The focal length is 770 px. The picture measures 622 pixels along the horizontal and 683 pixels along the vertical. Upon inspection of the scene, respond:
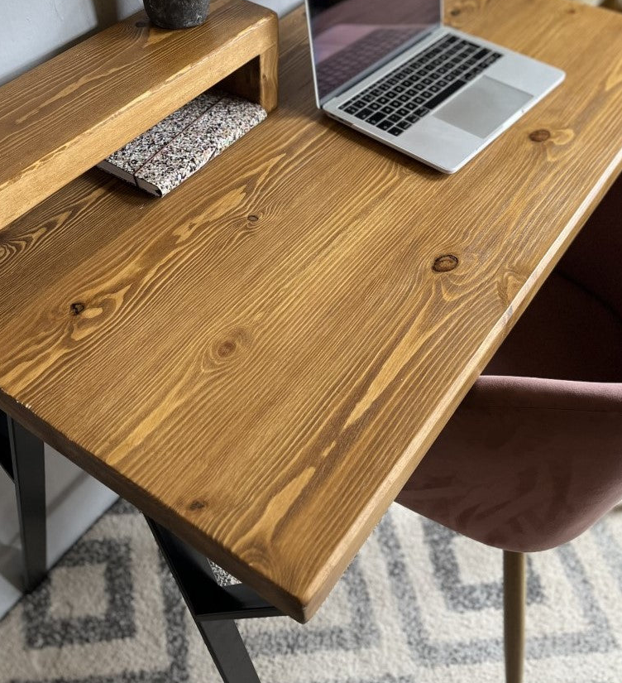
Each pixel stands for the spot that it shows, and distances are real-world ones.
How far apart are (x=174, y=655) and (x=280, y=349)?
76 centimetres

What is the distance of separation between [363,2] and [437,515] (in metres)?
0.68

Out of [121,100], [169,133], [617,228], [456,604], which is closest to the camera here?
[121,100]

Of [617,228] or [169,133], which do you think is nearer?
[169,133]

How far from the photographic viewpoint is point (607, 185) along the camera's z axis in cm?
95

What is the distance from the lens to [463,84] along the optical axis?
1056 millimetres

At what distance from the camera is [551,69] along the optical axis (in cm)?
109

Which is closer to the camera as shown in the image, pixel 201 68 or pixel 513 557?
pixel 201 68

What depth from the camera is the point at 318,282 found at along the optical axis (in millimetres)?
796

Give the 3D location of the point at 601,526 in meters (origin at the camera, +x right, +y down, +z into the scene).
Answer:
(0.54, 0.35, 1.44)

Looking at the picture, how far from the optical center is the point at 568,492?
823 mm

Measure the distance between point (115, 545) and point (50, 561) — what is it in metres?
0.11

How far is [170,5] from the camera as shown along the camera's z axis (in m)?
0.86

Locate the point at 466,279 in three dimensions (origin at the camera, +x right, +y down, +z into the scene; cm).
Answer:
(16, -7, 81)

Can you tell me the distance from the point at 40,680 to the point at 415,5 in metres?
1.20

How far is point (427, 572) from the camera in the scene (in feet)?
4.46

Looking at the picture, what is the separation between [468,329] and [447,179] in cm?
25

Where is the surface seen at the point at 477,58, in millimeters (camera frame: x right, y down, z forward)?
(241, -409, 1112)

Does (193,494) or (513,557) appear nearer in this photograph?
(193,494)

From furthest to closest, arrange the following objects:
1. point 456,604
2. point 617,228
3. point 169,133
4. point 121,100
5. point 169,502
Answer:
1. point 456,604
2. point 617,228
3. point 169,133
4. point 121,100
5. point 169,502

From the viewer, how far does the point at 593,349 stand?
110cm

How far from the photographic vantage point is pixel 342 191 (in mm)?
901

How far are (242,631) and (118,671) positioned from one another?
0.21m
